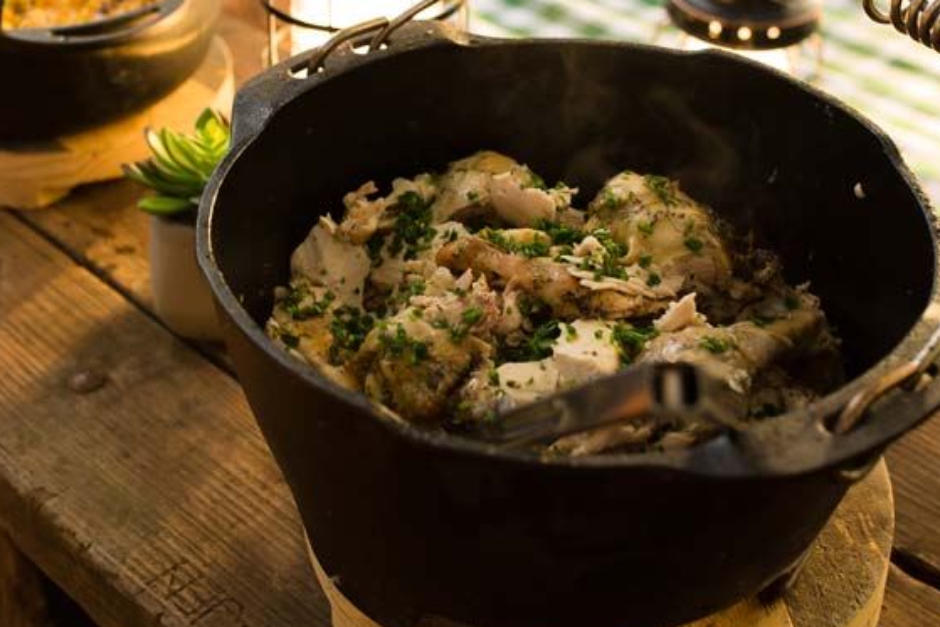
[INFO] measured depth of the wooden trivet at (71, 152): 114.5 cm
[INFO] the white ceramic planter at (180, 279) distance from lens: 104.5 cm
[INFO] point (560, 100) depth from viewpoint: 98.1 cm
[INFO] point (54, 416) depth (from camera): 101.0 cm
[INFO] estimated depth of point (78, 542): 94.2 cm
